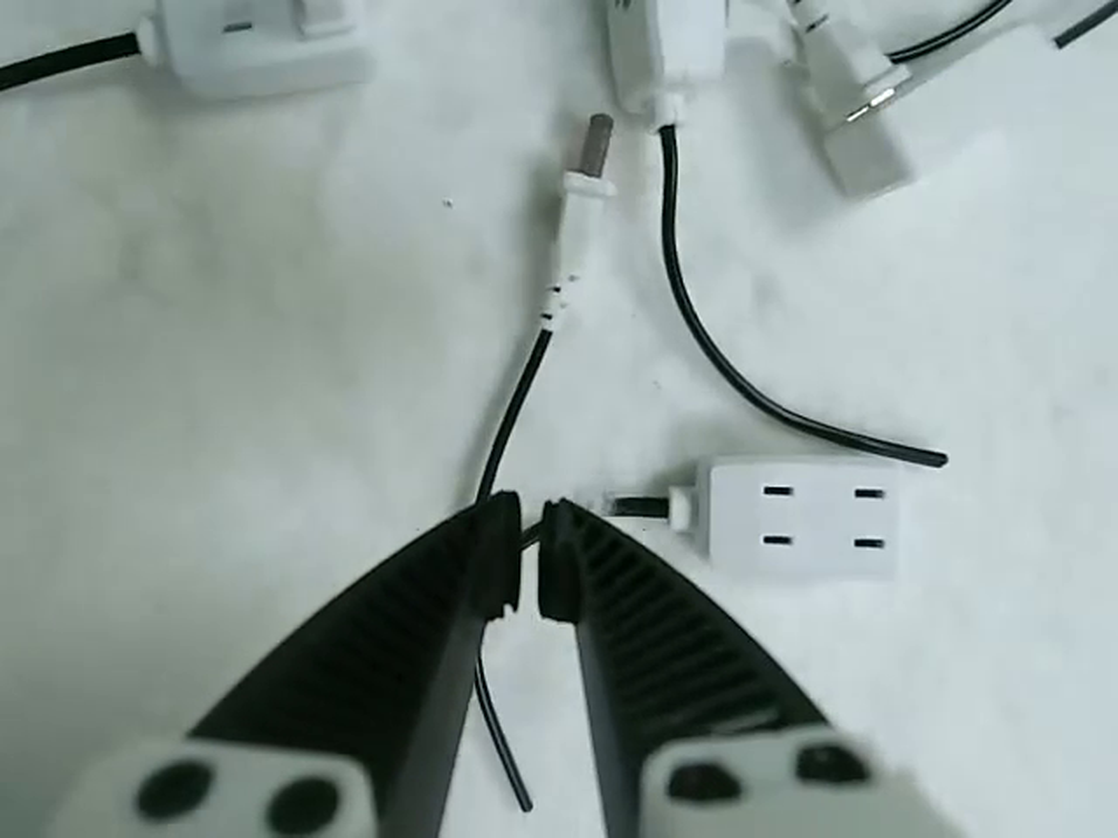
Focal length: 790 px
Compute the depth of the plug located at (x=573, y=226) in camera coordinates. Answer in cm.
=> 19.2 cm
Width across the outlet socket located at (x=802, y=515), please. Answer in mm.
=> 31 mm
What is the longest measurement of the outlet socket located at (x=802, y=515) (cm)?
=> 5.4 cm
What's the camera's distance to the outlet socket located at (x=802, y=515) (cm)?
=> 19.1 cm
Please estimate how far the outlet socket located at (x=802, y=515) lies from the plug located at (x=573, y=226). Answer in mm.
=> 89 mm
